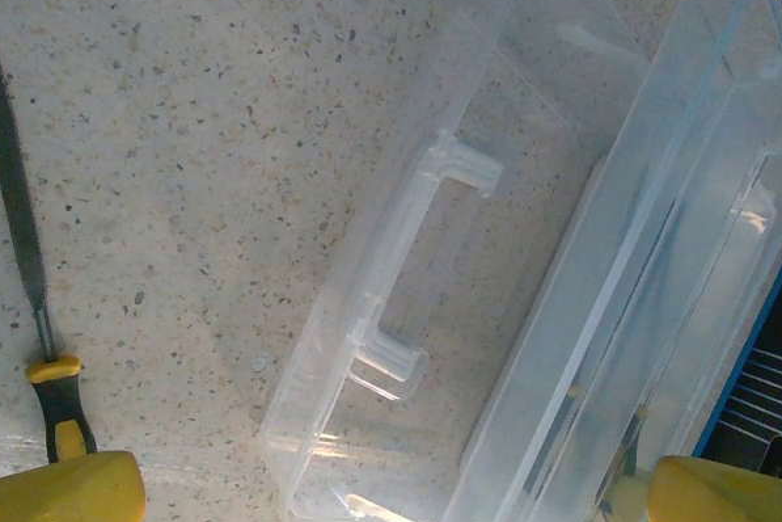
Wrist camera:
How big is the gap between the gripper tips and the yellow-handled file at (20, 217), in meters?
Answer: about 0.155 m
